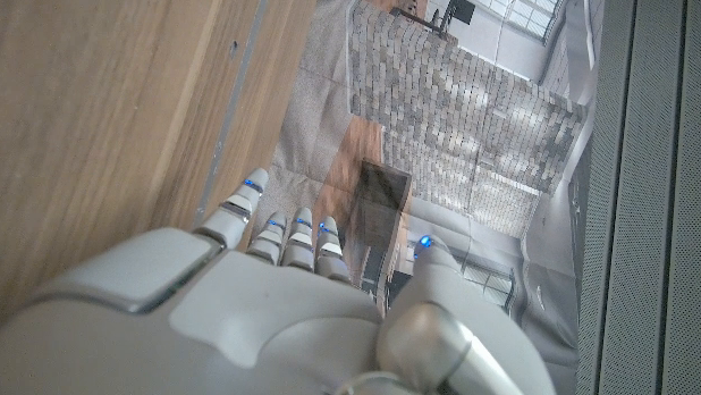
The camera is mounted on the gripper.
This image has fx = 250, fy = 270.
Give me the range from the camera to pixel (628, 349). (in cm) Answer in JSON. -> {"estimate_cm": 108.7}
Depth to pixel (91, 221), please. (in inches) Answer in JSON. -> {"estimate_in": 4.7}
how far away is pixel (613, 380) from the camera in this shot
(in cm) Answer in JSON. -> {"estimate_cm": 110.2}
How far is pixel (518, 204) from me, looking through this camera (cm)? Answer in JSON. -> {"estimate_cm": 66.4}
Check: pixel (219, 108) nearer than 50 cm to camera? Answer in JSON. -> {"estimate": true}
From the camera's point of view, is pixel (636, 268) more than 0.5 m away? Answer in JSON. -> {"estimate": true}
